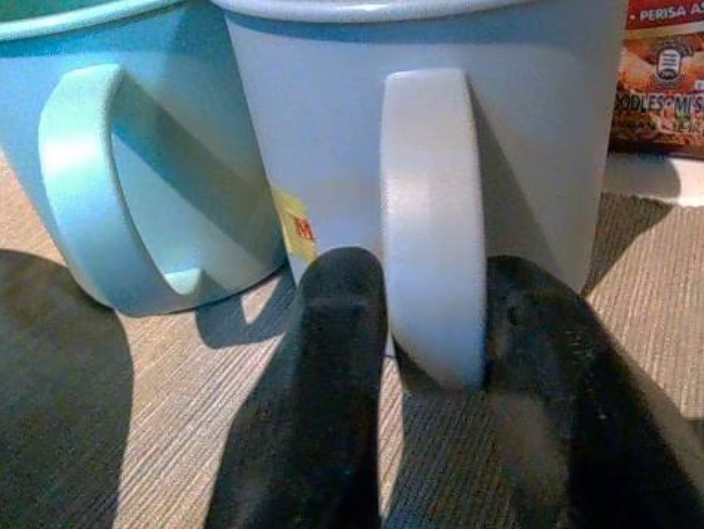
When you look at this photo, can you tell me which of the two, the spot at pixel (109, 297) or the grey mug at (424, 103), is positioned farther away from the camera that took it?
Answer:
The spot at pixel (109, 297).
Estimate, in the real 3D scene, the distance from the spot at pixel (501, 326) to the grey mug at (424, 103). I need it in m.
Answer:
Approximately 0.035 m.
Distance between the spot at pixel (348, 364) and the spot at pixel (109, 297) please
I need it in m.
Answer:
Approximately 0.069 m.
is the spot at pixel (404, 69) further away than 0.19 m from cam
Answer:
No.
